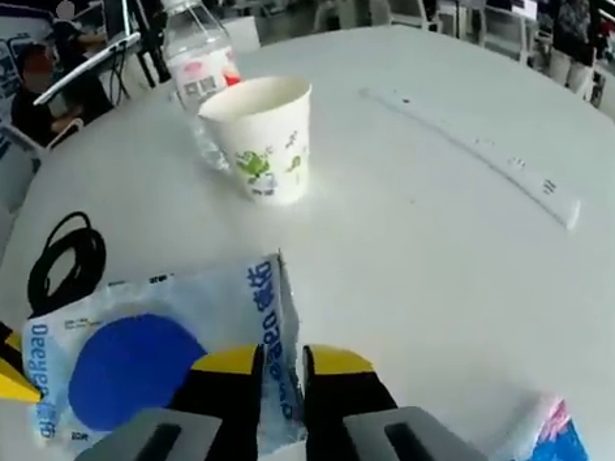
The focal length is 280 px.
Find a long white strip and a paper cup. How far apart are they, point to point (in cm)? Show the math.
Long white strip: at (493, 167), depth ~ 19.2 cm
Paper cup: at (259, 141), depth ~ 16.0 cm
Difference in the image plane ~ 20.9 cm
Depth difference = 19.2 - 16.0 = 3.2 cm
Distance = sqrt(difference in the image plane**2 + depth difference**2) = sqrt(20.9**2 + 3.2**2) = 21.1 cm
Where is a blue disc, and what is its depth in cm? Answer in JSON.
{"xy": [128, 370], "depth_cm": 12.5}
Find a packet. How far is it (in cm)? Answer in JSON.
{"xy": [235, 310], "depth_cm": 14.8}
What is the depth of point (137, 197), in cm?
25.5
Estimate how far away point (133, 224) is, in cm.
22.7
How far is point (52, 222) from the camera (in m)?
0.270
